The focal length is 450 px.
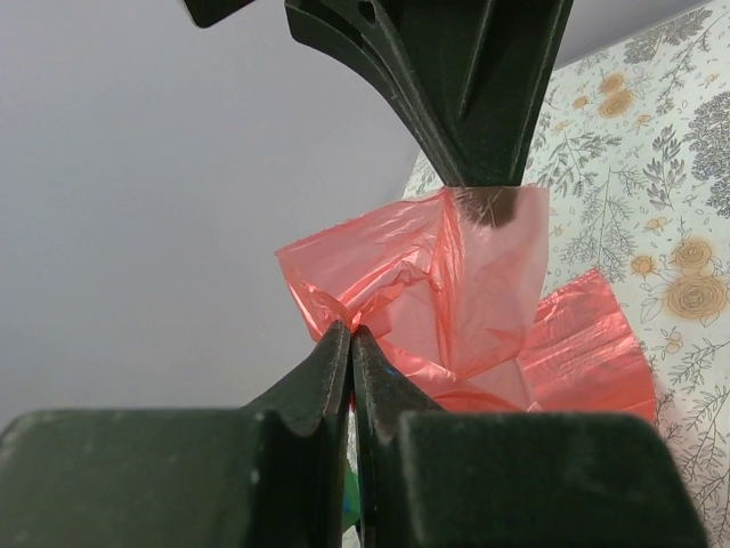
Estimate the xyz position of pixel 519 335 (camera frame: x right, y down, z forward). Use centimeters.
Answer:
(5.9, 2.0, 16.0)

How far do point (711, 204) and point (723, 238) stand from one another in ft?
0.123

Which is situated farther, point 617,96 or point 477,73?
point 617,96

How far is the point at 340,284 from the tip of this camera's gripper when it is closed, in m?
0.019

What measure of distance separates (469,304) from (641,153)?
44.2 cm

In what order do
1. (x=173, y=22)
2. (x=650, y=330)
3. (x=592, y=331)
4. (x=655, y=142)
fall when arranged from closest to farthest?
(x=650, y=330) → (x=592, y=331) → (x=655, y=142) → (x=173, y=22)

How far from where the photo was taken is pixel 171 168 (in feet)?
1.984

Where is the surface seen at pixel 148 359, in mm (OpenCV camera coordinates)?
(-267, 104, 574)

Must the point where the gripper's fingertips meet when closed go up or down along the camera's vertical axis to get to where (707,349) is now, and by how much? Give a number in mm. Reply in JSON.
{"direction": "down", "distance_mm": 38}

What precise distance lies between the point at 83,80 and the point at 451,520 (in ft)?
2.224

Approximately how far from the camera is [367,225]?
168 millimetres

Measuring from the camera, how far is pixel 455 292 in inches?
6.00

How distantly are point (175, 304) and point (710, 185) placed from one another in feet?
1.999

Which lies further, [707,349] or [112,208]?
[112,208]

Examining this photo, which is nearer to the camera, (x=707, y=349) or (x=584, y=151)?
(x=707, y=349)

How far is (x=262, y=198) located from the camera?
2.229ft

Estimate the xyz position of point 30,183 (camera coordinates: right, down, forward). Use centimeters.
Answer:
(-37.9, -11.0, 51.4)

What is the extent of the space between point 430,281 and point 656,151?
1.440ft

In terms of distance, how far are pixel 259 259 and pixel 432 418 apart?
0.654 meters

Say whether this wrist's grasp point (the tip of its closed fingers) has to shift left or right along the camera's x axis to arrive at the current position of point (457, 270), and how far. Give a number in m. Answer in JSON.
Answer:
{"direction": "right", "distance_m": 0.036}

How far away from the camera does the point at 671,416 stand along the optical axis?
34.0 cm

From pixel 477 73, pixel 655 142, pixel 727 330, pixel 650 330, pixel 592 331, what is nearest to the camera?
pixel 477 73

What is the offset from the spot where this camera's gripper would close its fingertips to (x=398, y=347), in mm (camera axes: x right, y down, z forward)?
(16, 6, 3)

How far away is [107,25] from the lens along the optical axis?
0.568 m

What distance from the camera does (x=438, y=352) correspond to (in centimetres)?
15.4

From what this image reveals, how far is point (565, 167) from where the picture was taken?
0.547 metres

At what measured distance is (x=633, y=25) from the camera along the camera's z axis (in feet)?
1.942
